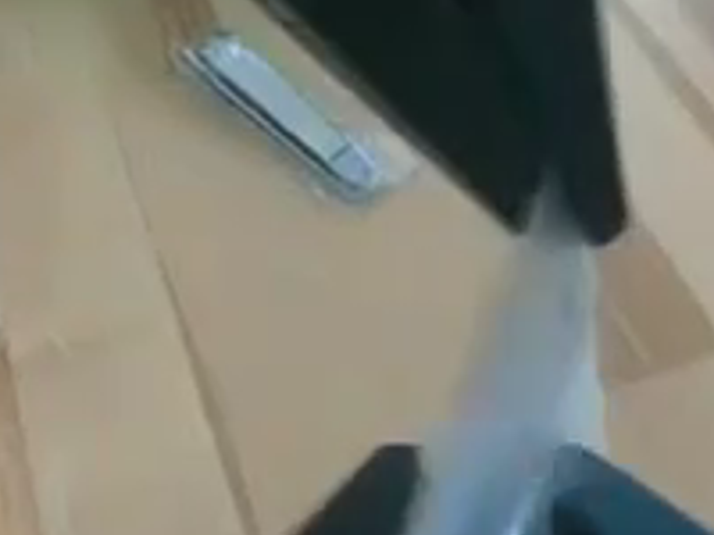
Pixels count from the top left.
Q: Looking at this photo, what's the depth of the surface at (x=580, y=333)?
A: 10.7 centimeters
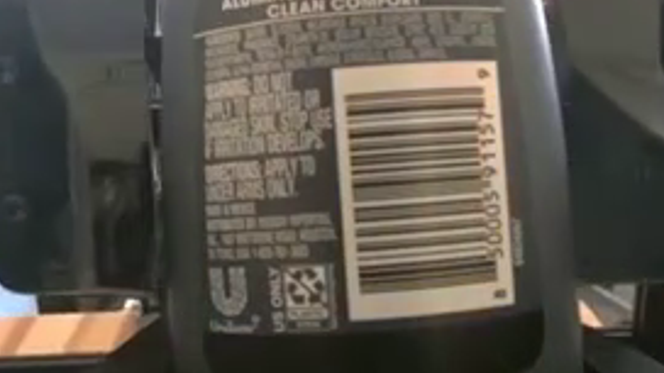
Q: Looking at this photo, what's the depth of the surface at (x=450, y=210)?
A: 7.1 centimeters
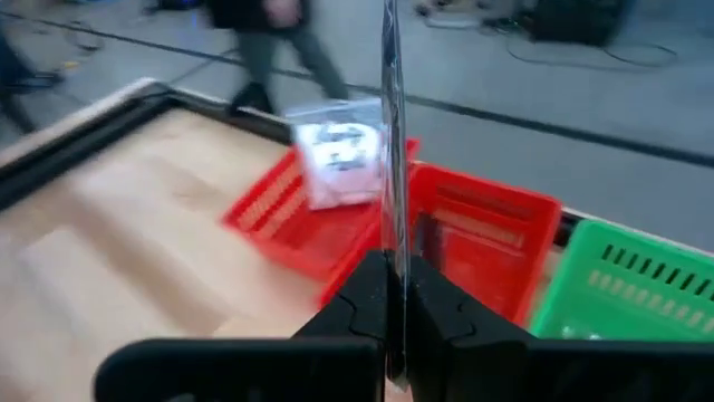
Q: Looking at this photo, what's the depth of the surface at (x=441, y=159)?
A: 174.4 centimeters
